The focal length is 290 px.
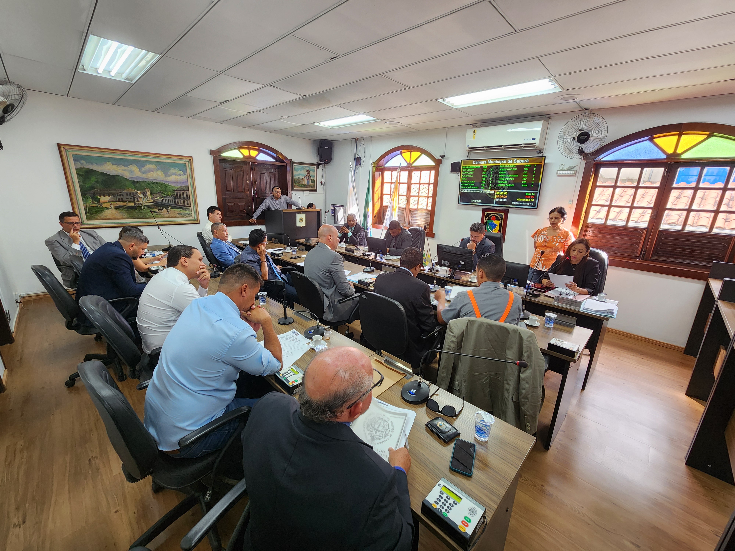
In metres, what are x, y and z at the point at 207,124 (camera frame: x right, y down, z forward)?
(-3.06, -2.88, 5.51)

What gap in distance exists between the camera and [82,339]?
3318 mm

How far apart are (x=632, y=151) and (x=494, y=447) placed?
4500 millimetres

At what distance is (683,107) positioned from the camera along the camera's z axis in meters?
3.30

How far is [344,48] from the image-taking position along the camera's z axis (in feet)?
7.81

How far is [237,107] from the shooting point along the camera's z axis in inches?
172

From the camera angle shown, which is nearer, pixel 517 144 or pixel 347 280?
pixel 347 280

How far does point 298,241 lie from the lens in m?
5.80

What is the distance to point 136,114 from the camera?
4.76 m

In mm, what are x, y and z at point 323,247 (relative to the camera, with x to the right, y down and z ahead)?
(-460, -289, 2984)

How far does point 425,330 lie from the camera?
2379 mm

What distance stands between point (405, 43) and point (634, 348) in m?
4.35

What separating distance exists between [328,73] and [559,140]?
133 inches

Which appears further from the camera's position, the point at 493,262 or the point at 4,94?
the point at 4,94

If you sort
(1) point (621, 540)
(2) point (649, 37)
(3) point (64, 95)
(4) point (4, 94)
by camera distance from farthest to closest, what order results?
(3) point (64, 95) > (4) point (4, 94) > (2) point (649, 37) > (1) point (621, 540)

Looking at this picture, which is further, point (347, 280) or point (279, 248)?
point (279, 248)

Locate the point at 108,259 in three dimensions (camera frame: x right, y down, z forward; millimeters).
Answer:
(-2219, -133, 2467)

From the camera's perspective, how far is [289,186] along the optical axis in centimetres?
697

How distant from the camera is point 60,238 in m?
3.48

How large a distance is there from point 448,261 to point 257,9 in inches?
110

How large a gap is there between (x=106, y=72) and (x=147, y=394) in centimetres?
393

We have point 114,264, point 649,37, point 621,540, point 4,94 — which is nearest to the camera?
point 621,540

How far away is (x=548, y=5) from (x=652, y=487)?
3.07 m
